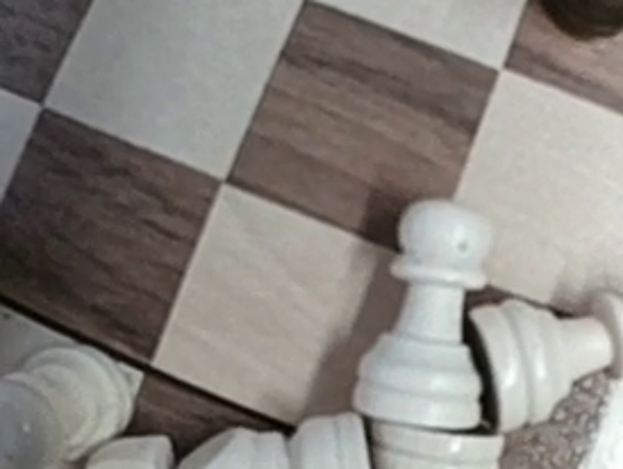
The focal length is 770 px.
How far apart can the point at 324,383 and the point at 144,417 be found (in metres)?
0.026

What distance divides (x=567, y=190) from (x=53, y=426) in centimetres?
7.4

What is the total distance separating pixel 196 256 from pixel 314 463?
34 mm

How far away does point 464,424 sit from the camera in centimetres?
8.8

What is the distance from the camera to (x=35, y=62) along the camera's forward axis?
11.0 cm

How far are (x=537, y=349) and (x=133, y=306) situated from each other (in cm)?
5.5

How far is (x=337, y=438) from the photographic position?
8.9cm

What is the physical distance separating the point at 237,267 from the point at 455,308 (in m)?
0.031

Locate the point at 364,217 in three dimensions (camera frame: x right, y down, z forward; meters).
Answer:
(0.007, -0.002, 0.104)

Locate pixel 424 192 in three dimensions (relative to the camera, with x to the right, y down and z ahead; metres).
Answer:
(0.015, -0.006, 0.104)

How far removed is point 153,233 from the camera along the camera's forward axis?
0.348 feet

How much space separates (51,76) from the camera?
0.109m

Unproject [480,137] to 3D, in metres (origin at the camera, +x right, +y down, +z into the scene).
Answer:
(0.024, -0.013, 0.104)

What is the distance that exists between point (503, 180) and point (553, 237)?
0.011 meters

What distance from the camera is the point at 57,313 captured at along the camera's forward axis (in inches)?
4.16

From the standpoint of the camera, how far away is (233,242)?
0.105 metres

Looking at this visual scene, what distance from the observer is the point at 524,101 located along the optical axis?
0.343ft

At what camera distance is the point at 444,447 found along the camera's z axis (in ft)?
0.285
